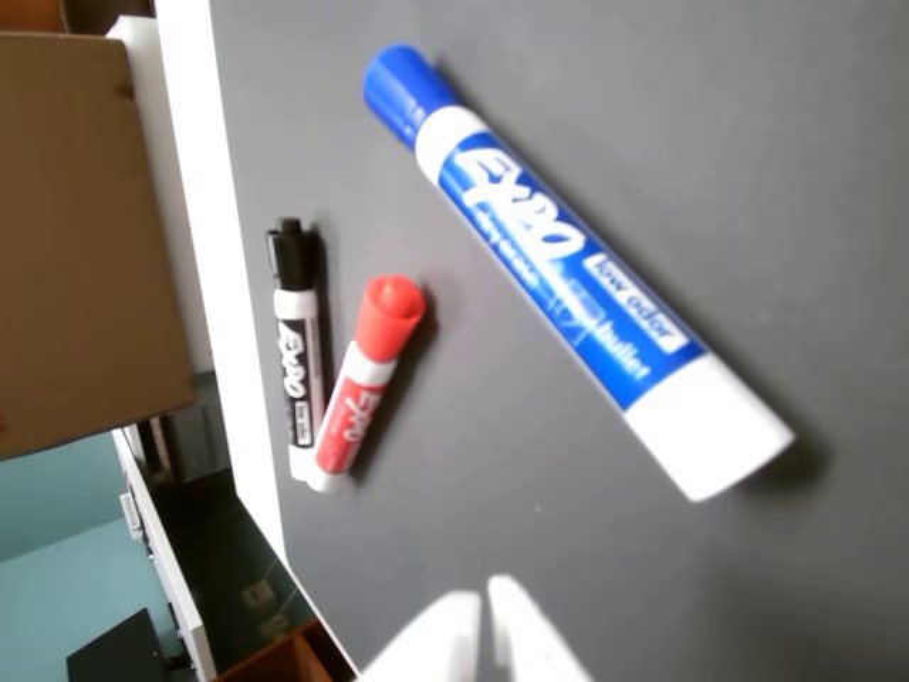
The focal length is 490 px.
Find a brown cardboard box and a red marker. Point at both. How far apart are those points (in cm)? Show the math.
Brown cardboard box: pixel (78, 242), depth ≈ 54.9 cm
Red marker: pixel (367, 381), depth ≈ 17.2 cm
Difference across the image ≈ 40.7 cm
Depth difference = 54.9 − 17.2 = 37.7 cm
Total distance = √(difference across the image² + depth difference²) = √(40.7² + 37.7²) = 55.5 cm
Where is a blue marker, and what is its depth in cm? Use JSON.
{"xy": [568, 270], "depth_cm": 9.2}
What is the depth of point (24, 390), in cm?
56.1
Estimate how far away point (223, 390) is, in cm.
40.8
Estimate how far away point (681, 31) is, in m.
0.083
